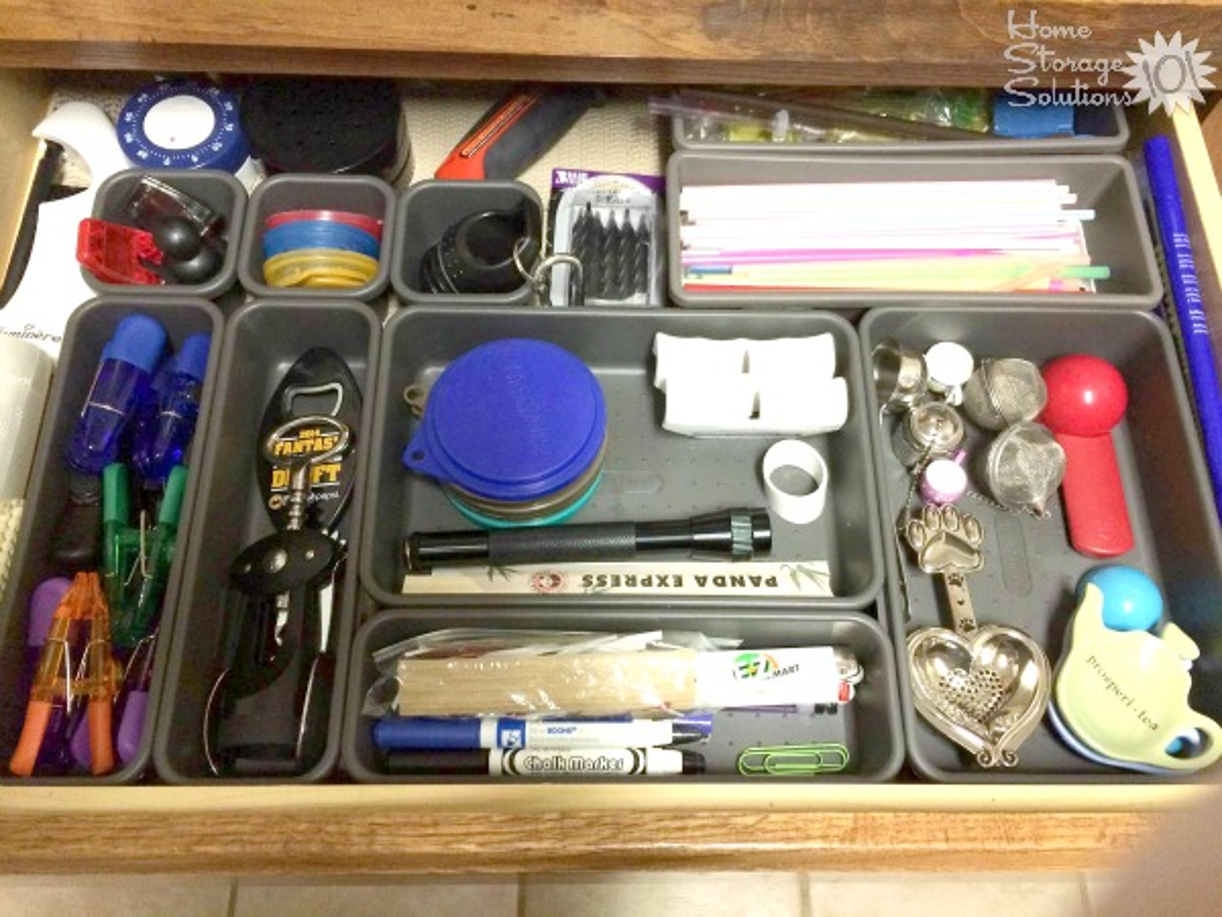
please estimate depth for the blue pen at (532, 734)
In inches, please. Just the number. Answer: 20.6
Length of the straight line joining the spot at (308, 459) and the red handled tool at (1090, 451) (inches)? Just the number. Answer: 14.2
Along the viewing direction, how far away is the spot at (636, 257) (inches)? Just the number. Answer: 24.6
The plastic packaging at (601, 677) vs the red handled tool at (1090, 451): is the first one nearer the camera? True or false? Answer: True.
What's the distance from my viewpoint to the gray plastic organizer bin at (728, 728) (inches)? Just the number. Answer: 21.6
